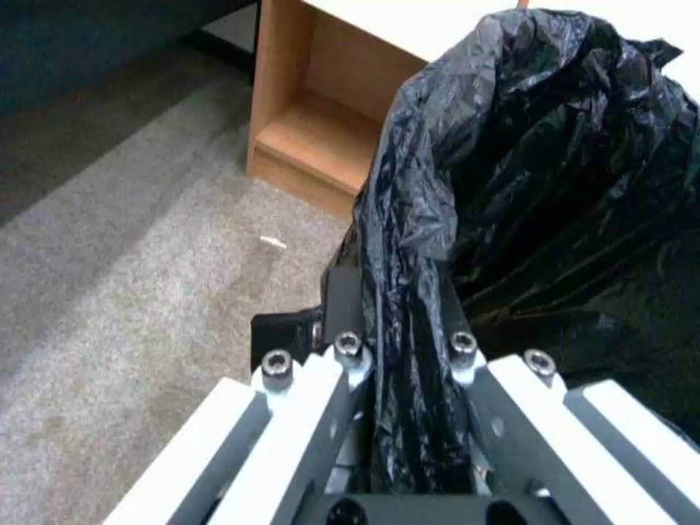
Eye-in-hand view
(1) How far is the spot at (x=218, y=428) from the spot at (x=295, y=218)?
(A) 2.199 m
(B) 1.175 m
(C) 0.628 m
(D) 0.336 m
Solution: (C)
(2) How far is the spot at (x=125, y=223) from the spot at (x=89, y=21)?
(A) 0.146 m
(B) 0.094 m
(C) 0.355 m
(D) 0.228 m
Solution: (D)
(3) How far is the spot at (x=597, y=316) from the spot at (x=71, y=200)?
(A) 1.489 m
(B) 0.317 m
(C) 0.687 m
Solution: (C)
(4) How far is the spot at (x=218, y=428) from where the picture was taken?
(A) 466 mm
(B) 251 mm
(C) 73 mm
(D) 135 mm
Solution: (C)
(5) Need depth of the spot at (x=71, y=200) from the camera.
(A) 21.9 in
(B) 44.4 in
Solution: (A)
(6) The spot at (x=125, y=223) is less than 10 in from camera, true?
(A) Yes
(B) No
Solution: (B)
